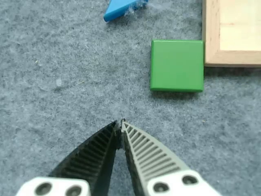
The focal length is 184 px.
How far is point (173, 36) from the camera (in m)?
0.135
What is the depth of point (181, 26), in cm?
13.5
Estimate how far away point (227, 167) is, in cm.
12.7
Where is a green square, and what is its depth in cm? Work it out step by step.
Position in the image: (176, 65)
Endpoints: (151, 65), (203, 66)
Size in pixels = √((203 − 151)² + (66 − 65)²) = 52 px
Physical size ≈ 3.5 cm
Distance from the camera = focal length × physical size / size in pixels = 184 × 3.5 / 52 = 12.4 cm
